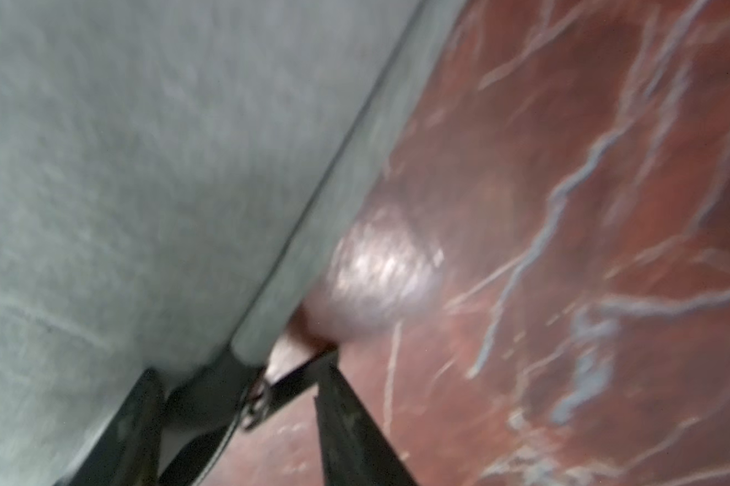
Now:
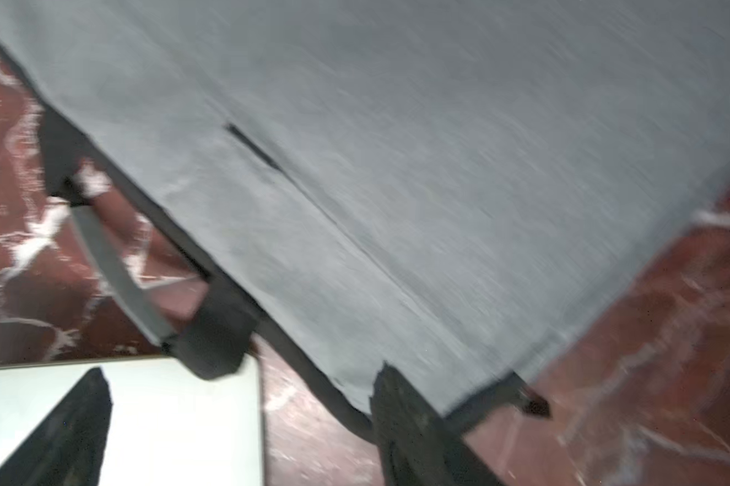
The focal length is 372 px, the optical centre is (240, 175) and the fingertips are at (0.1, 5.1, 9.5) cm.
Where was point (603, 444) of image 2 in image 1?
[542, 350]
